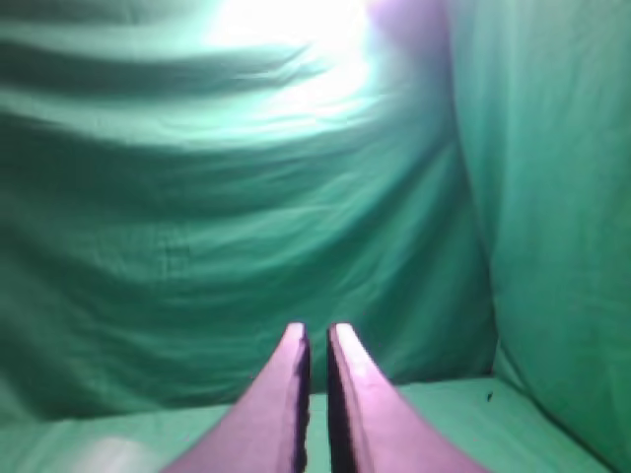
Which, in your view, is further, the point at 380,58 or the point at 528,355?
the point at 380,58

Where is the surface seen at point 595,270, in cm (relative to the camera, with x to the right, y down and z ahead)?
(26.3, 4.9, 46.3)

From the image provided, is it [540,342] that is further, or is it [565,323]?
[540,342]

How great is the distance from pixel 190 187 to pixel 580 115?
0.510 meters

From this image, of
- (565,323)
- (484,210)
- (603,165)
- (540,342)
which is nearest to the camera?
(603,165)

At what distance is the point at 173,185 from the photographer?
71.9cm

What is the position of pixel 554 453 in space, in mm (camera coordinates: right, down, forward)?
(241, 239, 496)

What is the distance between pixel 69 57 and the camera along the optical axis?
693mm

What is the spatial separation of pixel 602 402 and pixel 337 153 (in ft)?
1.483

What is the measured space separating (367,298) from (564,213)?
12.95 inches

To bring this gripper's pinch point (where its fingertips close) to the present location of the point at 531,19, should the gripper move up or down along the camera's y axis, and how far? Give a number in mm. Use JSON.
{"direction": "up", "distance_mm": 237}

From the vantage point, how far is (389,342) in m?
0.754

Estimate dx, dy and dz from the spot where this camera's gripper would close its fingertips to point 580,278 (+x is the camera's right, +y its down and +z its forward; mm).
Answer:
(264, 34, 367)

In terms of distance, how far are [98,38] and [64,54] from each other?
0.052 meters

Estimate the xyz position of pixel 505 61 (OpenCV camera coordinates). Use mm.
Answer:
(225, -189, 585)

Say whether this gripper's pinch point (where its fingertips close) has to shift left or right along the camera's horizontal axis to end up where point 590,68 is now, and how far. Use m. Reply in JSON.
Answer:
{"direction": "right", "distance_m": 0.243}

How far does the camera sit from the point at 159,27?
0.702 metres

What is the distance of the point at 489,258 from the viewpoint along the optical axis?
0.723 m

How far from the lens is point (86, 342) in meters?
0.755

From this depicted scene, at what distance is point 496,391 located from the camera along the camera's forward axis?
0.649 meters

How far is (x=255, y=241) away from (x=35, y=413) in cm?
43.6

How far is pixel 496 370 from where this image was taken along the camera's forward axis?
0.721 meters

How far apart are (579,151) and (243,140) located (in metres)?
0.440

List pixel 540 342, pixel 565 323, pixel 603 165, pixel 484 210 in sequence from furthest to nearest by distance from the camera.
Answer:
pixel 484 210 → pixel 540 342 → pixel 565 323 → pixel 603 165

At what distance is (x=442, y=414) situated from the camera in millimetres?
611

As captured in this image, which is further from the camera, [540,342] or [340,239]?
[340,239]

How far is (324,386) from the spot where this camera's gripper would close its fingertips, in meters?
0.681
